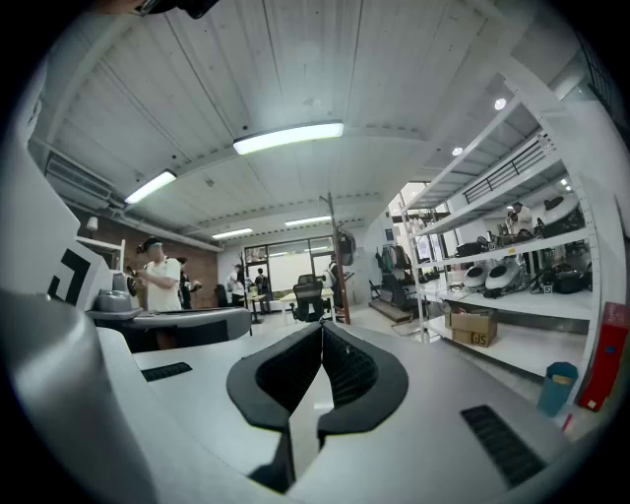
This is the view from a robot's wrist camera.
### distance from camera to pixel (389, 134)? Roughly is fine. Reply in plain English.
From the viewpoint of this photo, pixel (389, 134) is 1.5 metres away.

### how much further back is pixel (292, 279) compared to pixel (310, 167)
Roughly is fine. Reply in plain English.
Relative to pixel (310, 167), pixel (292, 279) is further back by 2.6 metres.

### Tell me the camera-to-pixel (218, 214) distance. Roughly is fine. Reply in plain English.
In this image, the depth of pixel (218, 214) is roughly 3.2 metres.

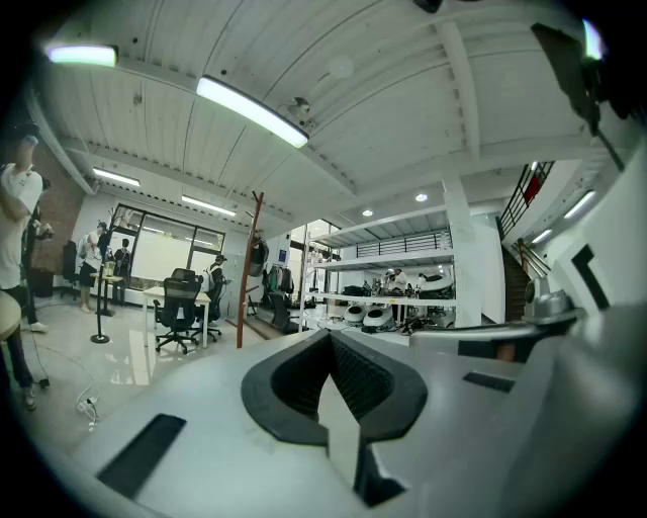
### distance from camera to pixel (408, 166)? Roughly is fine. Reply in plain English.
From the viewpoint of this photo, pixel (408, 166) is 1.8 metres away.

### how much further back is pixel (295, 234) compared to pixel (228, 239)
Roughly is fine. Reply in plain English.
Relative to pixel (228, 239), pixel (295, 234) is further back by 1.6 metres.

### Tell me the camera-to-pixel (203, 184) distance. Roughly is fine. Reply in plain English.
In this image, the depth of pixel (203, 184) is roughly 2.2 metres.

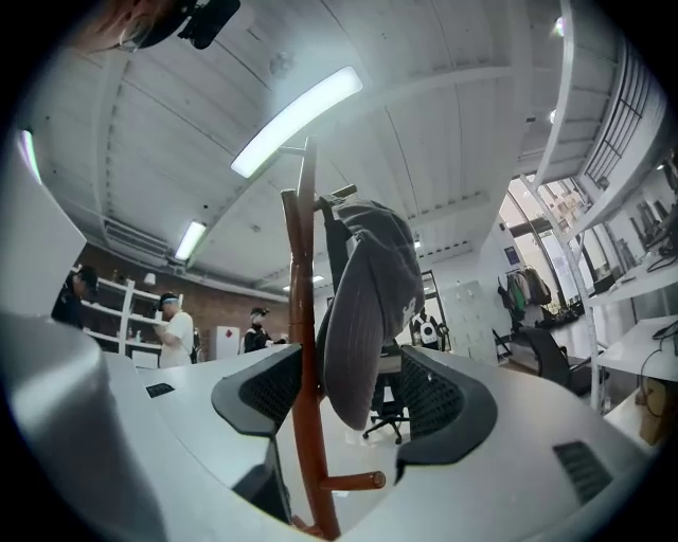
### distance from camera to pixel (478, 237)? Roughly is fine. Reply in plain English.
From the viewpoint of this photo, pixel (478, 237) is 3.0 metres away.

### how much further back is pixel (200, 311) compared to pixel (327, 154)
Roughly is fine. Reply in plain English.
Relative to pixel (327, 154), pixel (200, 311) is further back by 1.4 metres.

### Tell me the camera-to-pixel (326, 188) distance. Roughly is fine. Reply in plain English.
In this image, the depth of pixel (326, 188) is roughly 1.8 metres.

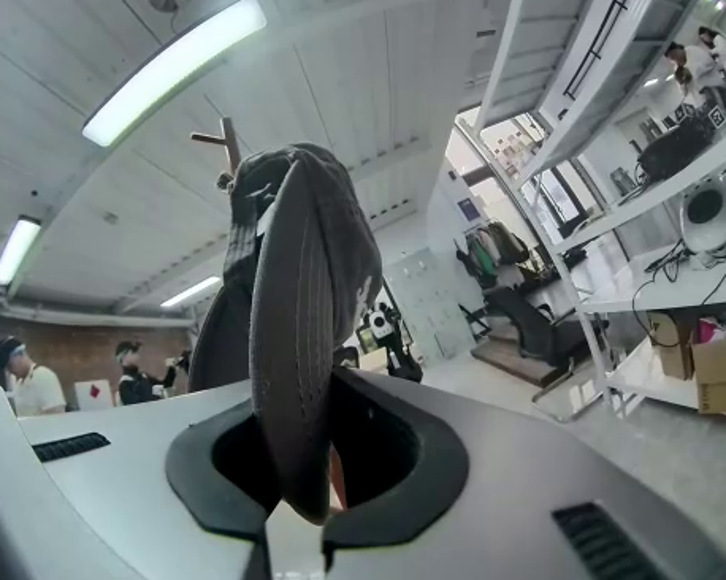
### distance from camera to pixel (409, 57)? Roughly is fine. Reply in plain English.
From the viewpoint of this photo, pixel (409, 57) is 1.5 metres away.

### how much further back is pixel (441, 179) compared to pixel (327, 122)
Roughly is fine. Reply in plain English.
Relative to pixel (327, 122), pixel (441, 179) is further back by 2.5 metres.

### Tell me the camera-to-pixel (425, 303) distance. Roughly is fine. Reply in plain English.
In this image, the depth of pixel (425, 303) is roughly 4.0 metres.

